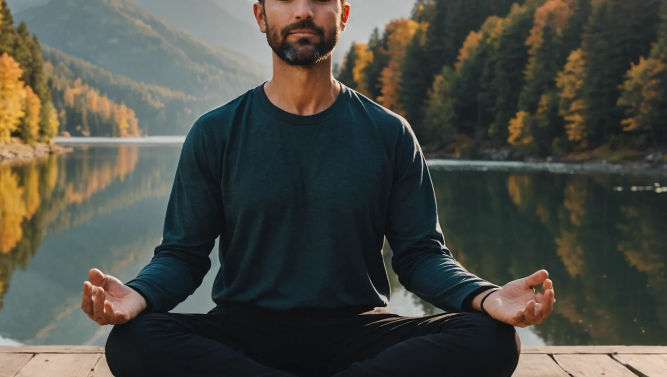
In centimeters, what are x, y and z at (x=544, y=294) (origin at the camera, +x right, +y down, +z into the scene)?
(67, 33, 214)

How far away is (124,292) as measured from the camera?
2.38 m

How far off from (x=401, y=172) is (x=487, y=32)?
5347cm

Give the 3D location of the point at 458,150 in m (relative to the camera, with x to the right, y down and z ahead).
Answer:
(8.97, -2.78, 47.28)

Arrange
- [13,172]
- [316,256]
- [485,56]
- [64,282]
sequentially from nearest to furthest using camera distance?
[316,256] → [64,282] → [13,172] → [485,56]

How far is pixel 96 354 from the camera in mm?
3370

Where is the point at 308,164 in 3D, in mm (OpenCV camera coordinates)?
(-107, -100, 2699)

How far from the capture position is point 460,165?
34821 millimetres

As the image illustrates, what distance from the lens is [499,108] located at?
45.8m

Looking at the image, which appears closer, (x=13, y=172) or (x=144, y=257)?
(x=144, y=257)

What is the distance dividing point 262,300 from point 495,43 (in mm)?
49605

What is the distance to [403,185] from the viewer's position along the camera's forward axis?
2839mm

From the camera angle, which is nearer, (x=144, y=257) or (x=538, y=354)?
(x=538, y=354)

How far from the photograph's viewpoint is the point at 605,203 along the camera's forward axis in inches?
606

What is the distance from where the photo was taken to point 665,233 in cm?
1111

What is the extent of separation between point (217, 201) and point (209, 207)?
6 cm

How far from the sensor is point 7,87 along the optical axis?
38896 millimetres

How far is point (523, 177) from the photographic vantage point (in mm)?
24689

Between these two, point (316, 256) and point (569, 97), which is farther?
point (569, 97)

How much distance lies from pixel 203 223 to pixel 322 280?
57cm

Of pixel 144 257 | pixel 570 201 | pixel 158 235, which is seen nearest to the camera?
pixel 144 257

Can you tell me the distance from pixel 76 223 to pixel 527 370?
1076 cm

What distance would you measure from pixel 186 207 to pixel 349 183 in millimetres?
708
